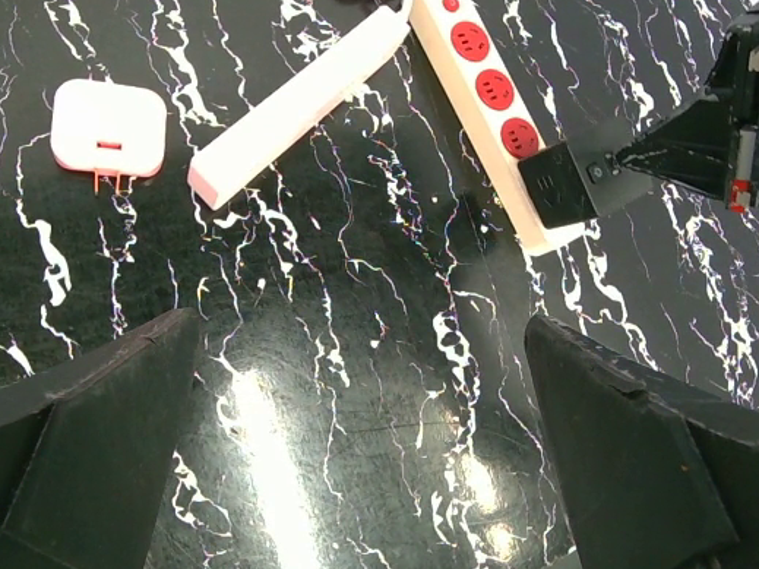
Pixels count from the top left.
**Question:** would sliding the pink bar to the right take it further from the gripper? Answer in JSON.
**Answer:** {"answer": false}

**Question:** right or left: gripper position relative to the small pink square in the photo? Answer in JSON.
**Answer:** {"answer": "right"}

